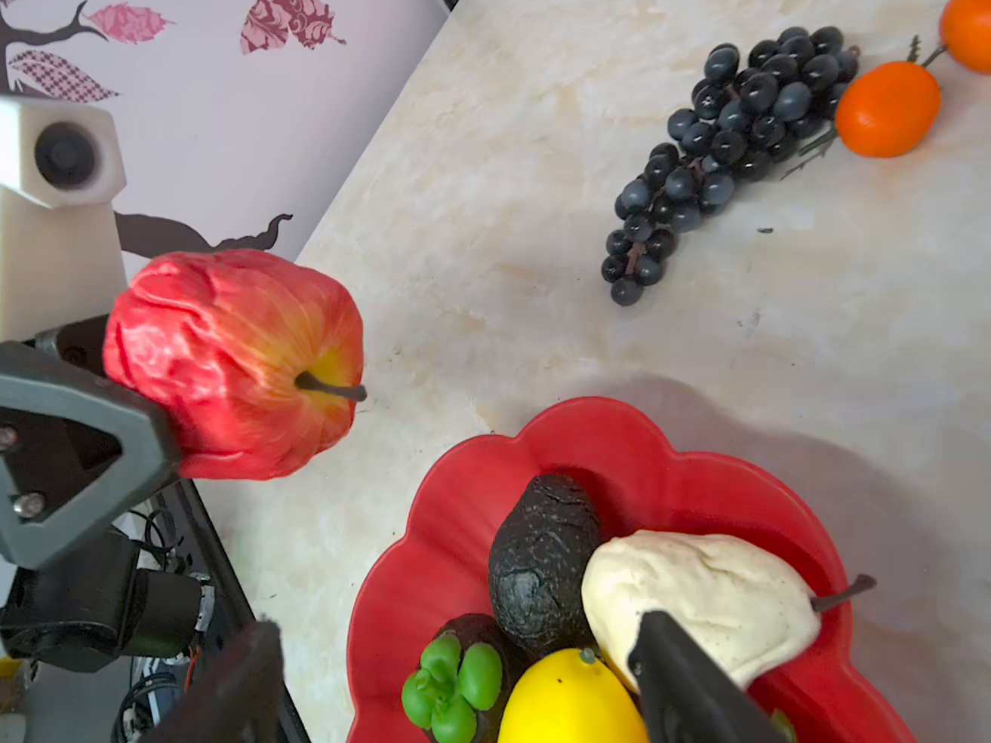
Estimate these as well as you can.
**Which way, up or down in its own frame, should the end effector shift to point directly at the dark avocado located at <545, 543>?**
down

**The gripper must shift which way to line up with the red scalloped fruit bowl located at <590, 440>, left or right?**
right

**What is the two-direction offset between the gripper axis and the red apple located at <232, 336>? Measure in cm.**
left: 5.8; up: 3.6

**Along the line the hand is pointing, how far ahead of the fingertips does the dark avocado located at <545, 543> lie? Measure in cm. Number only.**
11.9

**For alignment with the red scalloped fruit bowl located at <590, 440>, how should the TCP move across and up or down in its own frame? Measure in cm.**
right: 6.8; down: 6.8

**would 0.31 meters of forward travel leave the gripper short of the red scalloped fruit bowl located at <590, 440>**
No.

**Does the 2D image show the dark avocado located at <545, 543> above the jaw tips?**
Yes.

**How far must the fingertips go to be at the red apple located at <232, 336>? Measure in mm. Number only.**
86

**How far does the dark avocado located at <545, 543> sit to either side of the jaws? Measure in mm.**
right: 40

